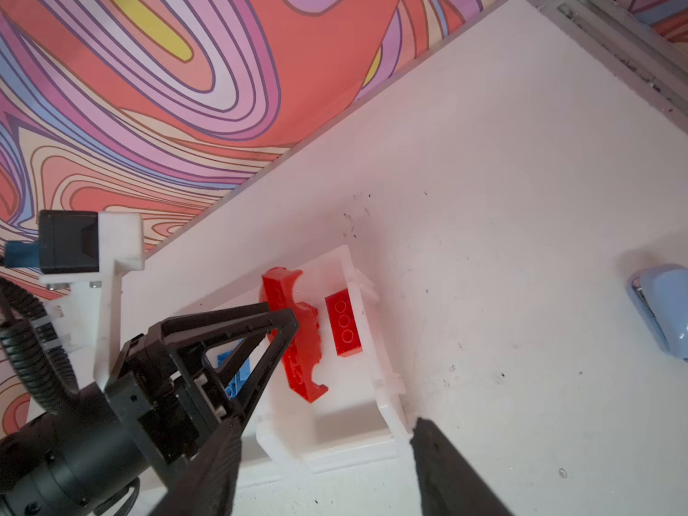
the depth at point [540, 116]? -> Approximately 34.5 cm.
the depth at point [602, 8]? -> Approximately 38.7 cm.
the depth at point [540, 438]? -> Approximately 25.7 cm.
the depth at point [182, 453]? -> Approximately 15.0 cm.
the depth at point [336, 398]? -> Approximately 33.3 cm.
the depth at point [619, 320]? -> Approximately 26.2 cm.
